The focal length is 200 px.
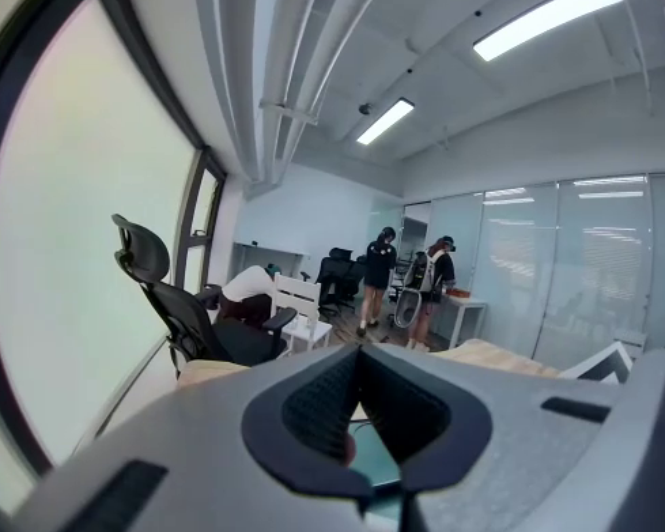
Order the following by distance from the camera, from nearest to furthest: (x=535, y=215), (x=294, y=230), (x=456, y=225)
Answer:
(x=535, y=215)
(x=456, y=225)
(x=294, y=230)

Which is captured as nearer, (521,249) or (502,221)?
(521,249)

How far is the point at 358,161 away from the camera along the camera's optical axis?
3.932 m

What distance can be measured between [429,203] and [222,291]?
3.882 metres

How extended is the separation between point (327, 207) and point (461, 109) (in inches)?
111.92

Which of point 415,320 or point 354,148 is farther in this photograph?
point 354,148

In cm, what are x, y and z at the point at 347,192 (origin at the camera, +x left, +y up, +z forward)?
(-28.3, 148.0, 392.4)

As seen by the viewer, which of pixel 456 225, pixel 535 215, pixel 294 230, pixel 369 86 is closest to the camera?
pixel 535 215

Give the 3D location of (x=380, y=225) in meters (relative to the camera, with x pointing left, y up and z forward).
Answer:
(-1.036, 0.894, 4.309)

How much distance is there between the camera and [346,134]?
3.425 m

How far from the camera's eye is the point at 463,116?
2.244 meters

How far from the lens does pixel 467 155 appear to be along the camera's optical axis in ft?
8.963

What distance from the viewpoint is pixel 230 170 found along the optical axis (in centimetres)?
217.7

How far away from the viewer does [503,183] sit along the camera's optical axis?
7.066 ft

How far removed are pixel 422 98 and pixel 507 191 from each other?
182.7 centimetres

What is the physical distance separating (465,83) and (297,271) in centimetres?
389.0

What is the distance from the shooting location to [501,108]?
1.771 m

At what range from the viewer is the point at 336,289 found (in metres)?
2.973

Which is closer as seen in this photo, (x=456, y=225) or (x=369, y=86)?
(x=369, y=86)

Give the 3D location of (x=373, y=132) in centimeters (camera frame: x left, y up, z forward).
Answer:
(-55.0, 191.2, 252.0)

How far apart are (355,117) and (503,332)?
3.955m

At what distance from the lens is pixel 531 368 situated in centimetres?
63.8

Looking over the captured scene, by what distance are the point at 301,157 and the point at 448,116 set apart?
8.674ft
